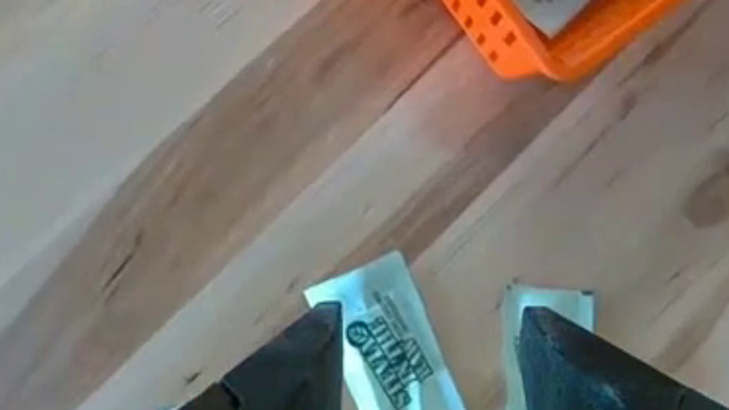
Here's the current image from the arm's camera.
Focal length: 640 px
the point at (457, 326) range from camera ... 22.0 cm
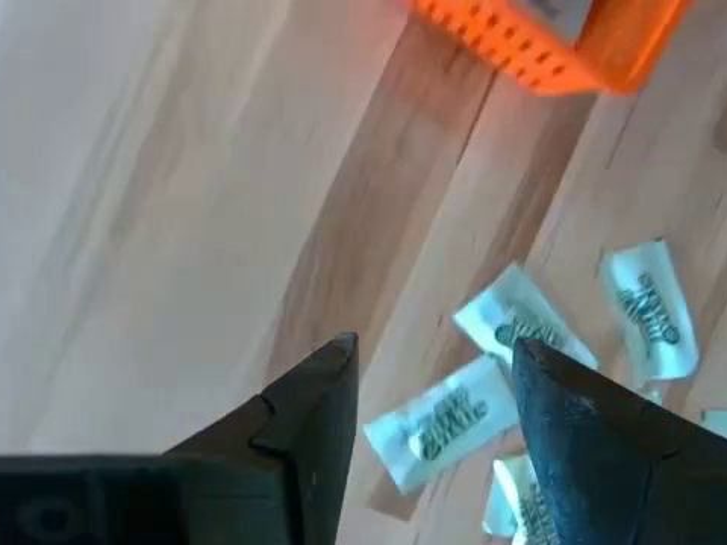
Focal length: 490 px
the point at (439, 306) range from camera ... 20.6 cm
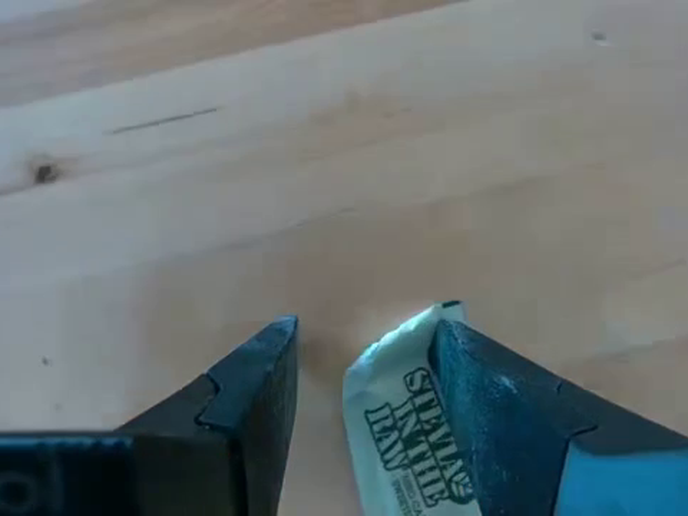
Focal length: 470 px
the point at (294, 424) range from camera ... 10.2 cm
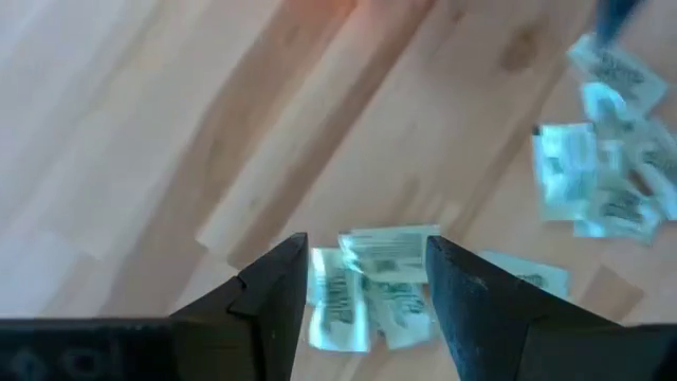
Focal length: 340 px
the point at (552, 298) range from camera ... 6.7 cm
